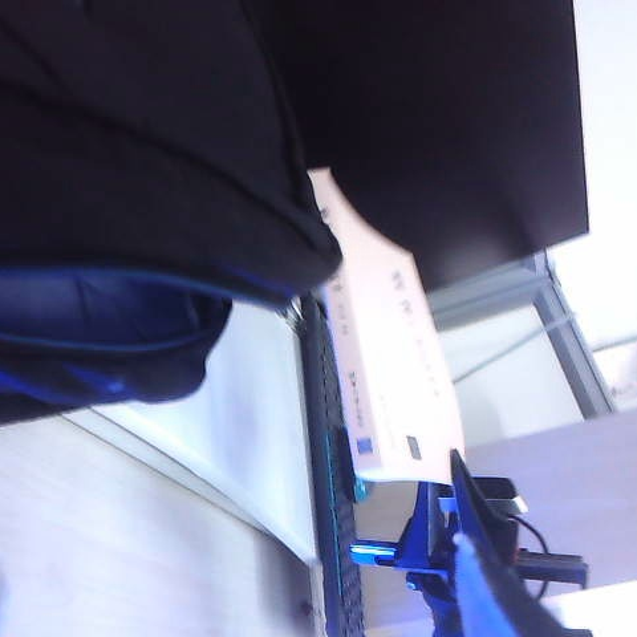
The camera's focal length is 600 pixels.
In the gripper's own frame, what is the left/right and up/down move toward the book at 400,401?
Right 8.2cm, down 16.1cm.
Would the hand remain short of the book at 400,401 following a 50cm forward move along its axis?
No.
